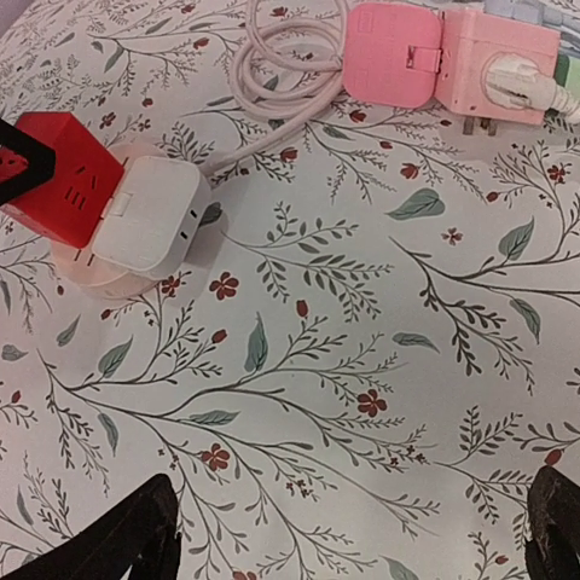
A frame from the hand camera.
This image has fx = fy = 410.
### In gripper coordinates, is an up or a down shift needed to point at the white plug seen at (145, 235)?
up

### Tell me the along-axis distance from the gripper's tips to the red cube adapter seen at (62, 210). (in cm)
12.3 centimetres

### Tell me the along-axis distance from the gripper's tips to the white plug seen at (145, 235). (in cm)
12.4 centimetres

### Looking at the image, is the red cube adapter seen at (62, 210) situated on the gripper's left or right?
left

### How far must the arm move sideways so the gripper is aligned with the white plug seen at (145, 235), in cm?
left 10.3 centimetres

